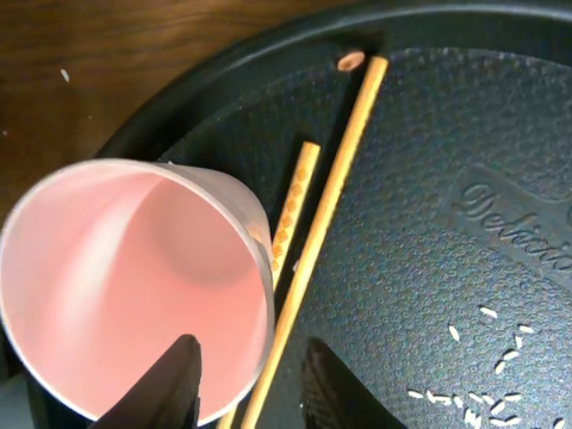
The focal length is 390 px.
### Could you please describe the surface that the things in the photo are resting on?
They are on a black, textured tray with a raised rim, which sits on a brown wooden surface.

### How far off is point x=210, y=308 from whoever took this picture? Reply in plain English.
It's roughly 16.1 cm from the lens.

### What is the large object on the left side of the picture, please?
A pink cup

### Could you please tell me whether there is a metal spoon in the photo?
No, there is no metal spoon in view.

